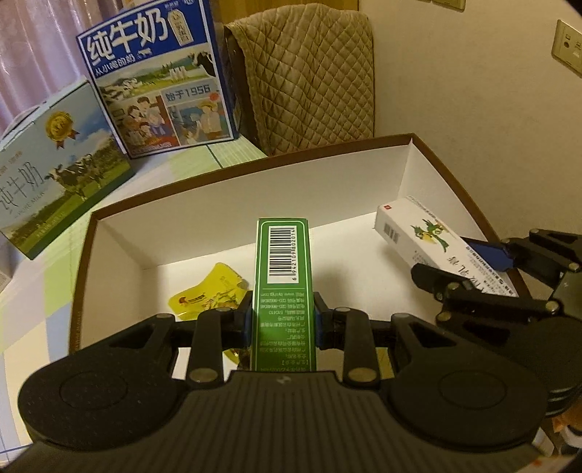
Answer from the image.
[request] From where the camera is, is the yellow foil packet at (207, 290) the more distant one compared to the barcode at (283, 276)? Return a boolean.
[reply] true
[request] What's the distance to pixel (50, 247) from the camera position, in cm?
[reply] I'd say 35.1 cm.
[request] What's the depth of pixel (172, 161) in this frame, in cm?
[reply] Roughly 44.3 cm from the viewpoint.
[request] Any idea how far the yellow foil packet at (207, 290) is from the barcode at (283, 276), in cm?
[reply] My estimate is 18.0 cm.
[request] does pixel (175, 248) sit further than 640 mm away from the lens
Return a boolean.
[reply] false
